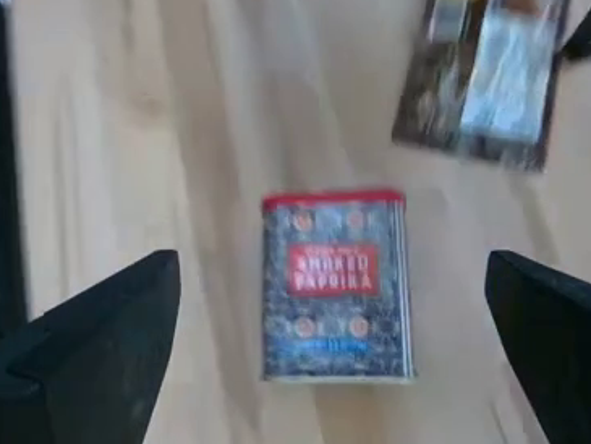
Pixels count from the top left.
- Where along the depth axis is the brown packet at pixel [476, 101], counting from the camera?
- about 28.0 cm
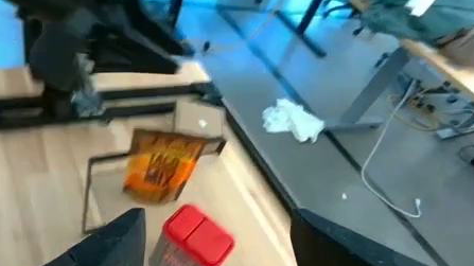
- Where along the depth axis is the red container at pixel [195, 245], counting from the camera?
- about 32.0 cm
